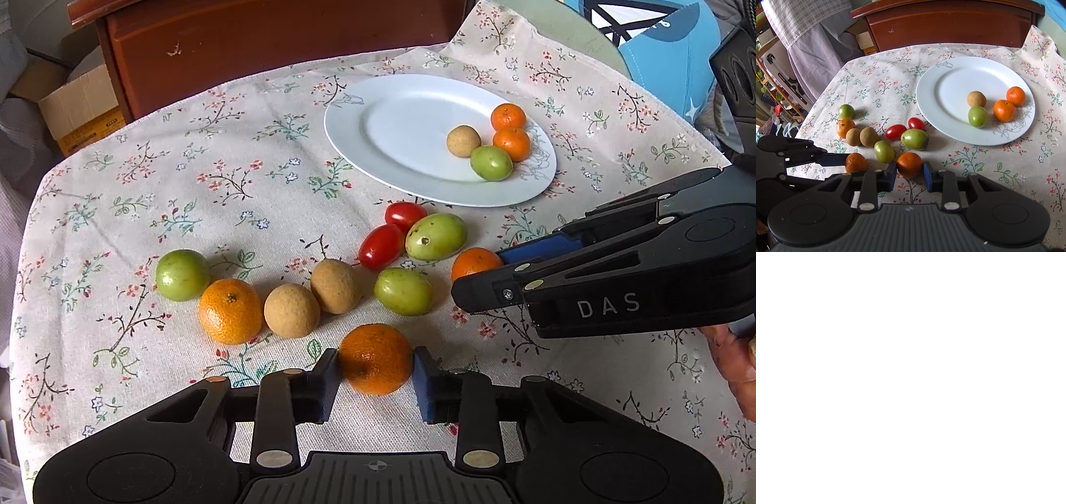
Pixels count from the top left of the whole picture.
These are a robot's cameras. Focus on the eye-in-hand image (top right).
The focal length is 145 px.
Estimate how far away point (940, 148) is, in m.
0.181
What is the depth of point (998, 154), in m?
0.153
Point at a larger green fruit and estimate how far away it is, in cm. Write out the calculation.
Pixel: (915, 139)
Opposite edges: (901, 136), (928, 142)
Span in the image = √((928 - 901)² + (142 - 136)²) = 28 px
True span ≈ 3.5 cm
Depth = focal length × true span / span in the image = 145 × 3.5 / 28 = 18.1 cm
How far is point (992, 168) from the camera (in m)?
0.148
